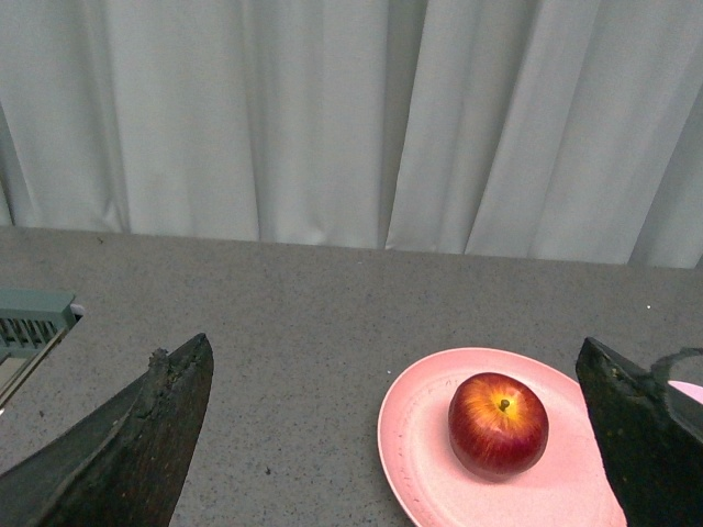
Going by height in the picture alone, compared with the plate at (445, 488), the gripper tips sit higher.
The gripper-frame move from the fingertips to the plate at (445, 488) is 6.8 cm right, 27.0 cm down and 14.3 cm forward.
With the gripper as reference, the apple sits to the right.
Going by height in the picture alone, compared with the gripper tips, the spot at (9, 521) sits lower.
